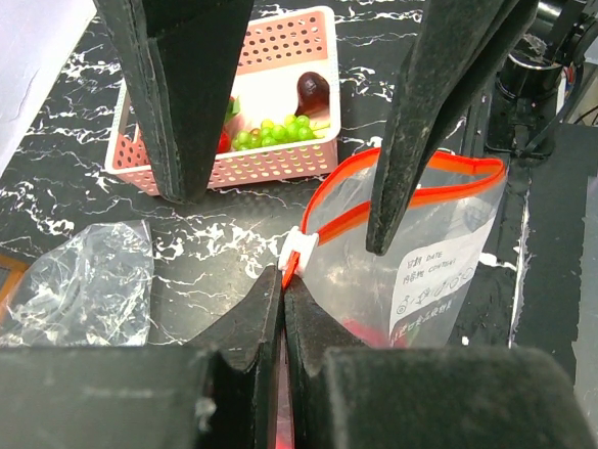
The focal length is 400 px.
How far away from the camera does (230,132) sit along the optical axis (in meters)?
0.560

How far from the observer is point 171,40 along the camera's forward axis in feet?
0.304

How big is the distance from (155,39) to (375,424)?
0.294ft

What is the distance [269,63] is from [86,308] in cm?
42.3

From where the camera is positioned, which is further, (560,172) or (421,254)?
(560,172)

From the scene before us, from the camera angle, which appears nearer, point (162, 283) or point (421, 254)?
point (421, 254)

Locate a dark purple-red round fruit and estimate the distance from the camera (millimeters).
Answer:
[313, 90], 511 millimeters

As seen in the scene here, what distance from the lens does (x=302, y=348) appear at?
75 millimetres

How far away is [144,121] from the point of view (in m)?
0.100

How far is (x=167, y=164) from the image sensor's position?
0.344 ft

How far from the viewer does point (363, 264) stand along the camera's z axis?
0.588ft

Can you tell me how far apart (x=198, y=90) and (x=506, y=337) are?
39.6 centimetres

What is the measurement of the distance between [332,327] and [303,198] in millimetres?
418

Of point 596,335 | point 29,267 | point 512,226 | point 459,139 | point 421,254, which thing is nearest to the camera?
point 421,254

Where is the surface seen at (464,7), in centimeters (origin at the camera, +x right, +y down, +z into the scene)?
(2.7, -3.6, 6.6)

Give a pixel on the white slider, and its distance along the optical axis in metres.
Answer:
(296,250), 0.127 metres

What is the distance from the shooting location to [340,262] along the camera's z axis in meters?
0.159

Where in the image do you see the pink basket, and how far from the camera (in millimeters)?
(273,168), 486 millimeters

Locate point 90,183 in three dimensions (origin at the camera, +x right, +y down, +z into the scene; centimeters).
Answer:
(-31.7, -6.2, 59.5)

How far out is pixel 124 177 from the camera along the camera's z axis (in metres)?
0.497
